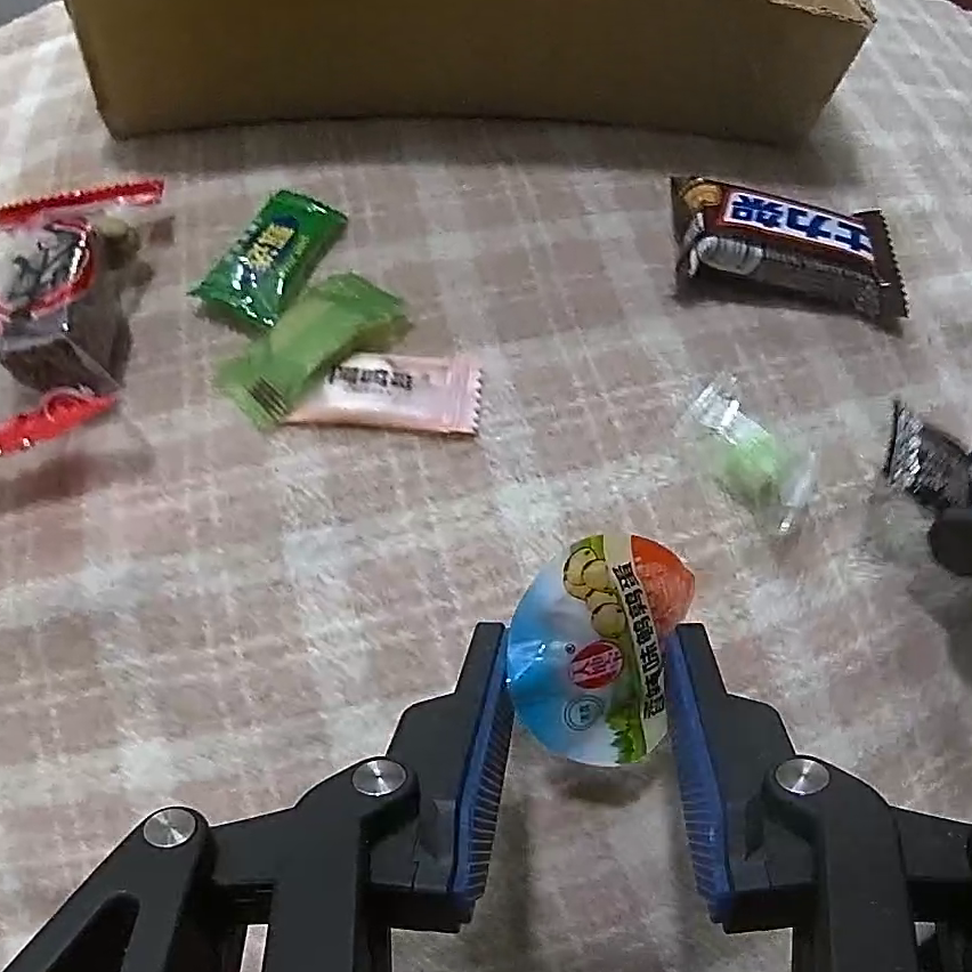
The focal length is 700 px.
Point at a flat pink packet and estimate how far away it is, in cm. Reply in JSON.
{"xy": [388, 396], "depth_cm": 15.7}
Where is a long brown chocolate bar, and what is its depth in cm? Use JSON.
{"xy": [787, 253], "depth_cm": 18.6}
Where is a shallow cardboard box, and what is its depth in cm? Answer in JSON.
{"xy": [468, 48], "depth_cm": 17.4}
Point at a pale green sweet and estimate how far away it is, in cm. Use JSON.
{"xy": [747, 459], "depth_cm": 17.2}
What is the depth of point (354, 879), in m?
0.06
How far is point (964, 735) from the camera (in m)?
0.16
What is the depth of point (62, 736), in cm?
10.9
